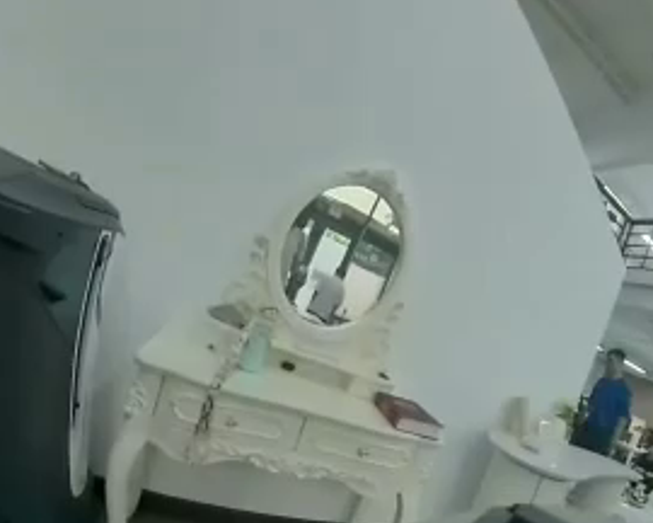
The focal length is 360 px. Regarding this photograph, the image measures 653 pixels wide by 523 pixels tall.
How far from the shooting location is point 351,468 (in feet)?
3.54

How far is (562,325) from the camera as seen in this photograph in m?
1.72

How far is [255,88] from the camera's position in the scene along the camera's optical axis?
54.87 inches

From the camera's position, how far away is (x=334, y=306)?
59.24 inches

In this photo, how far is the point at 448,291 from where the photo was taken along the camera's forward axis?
61.60 inches

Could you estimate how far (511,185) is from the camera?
5.333ft

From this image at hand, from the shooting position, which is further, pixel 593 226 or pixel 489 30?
pixel 593 226

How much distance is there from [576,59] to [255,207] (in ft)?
18.48

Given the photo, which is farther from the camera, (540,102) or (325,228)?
(540,102)

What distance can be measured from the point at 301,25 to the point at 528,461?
6.471ft

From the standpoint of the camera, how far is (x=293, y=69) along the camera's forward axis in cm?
141.7

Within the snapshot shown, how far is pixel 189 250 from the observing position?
53.71 inches

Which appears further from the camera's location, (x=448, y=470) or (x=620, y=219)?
(x=620, y=219)

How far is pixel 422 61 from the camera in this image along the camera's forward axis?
4.982ft

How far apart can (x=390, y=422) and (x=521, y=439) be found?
31.91 inches

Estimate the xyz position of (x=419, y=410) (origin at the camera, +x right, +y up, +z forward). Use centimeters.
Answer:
(30.7, -53.6, 123.6)

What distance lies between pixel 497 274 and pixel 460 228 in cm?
29.9

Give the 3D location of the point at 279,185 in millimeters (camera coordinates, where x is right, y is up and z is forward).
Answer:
(-173, 271, 1422)

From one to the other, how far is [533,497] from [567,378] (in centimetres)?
88.7

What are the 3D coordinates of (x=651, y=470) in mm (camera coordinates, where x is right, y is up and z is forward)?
(5169, -3524, 3759)

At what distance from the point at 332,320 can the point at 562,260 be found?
1.27 m
